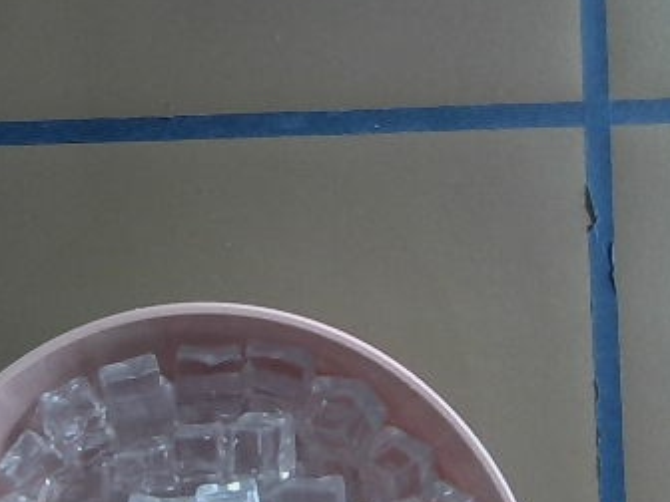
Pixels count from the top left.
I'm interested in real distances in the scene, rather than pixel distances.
> How far is pixel (46, 4) from pixel (112, 255)?
They're about 4.2 inches apart.
> Checking: how far is pixel (244, 178) from pixel (224, 473)?
My estimate is 4.7 inches.
> From the viewpoint of this shot, is pixel (116, 429) under 9 inches away?
No.
> Tell me how far into the scene pixel (270, 192) sits, measured from the camera.
Its depth is about 14.7 inches.
> Depth to pixel (112, 255), please.
Around 14.7 inches.
> What is the distance between the camera and pixel (244, 178)?
14.7 inches, roughly.
